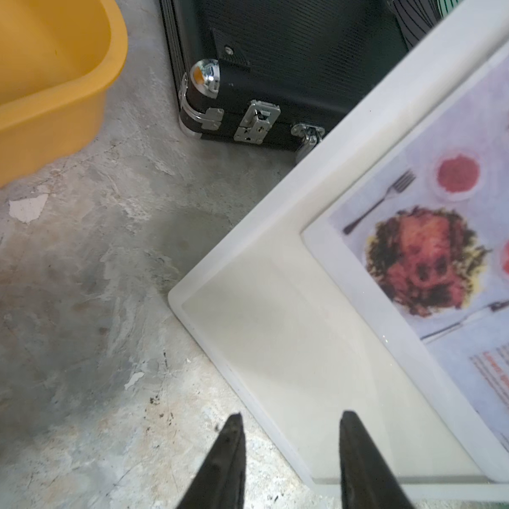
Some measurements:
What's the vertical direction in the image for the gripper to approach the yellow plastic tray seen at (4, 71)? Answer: up
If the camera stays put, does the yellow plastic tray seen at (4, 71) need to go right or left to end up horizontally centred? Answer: right
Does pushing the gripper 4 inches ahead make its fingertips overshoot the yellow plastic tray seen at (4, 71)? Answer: nope
